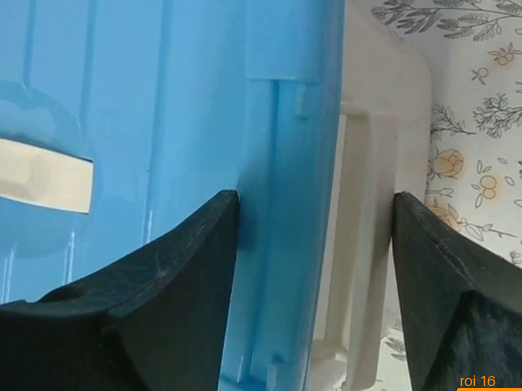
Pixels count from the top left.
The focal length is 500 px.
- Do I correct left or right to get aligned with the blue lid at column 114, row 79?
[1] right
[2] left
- 2
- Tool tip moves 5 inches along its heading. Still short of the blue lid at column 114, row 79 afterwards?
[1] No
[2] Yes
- 1
